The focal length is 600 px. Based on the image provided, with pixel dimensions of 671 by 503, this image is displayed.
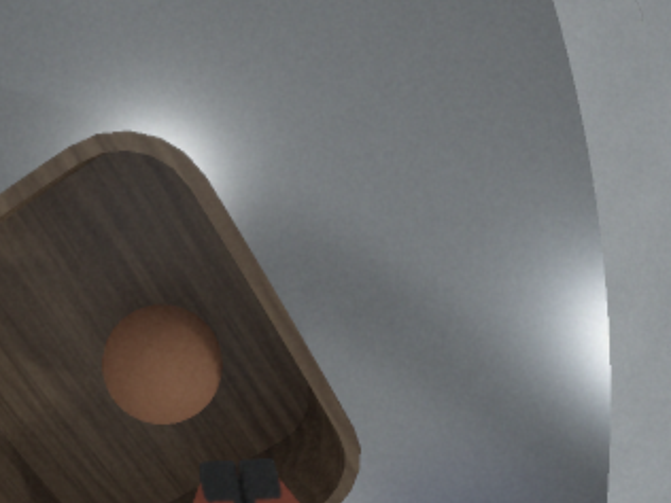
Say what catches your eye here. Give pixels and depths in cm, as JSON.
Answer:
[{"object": "ball", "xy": [162, 363], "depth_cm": 16.8}, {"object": "bin", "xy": [37, 387], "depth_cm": 19.5}]

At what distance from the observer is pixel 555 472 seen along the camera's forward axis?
27.6 cm

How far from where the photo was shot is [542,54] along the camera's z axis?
0.230 m

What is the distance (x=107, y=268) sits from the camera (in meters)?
0.195

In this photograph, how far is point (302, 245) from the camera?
0.216m

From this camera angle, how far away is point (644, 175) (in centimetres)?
25.6

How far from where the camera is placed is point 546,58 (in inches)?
9.08

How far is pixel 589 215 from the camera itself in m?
0.250
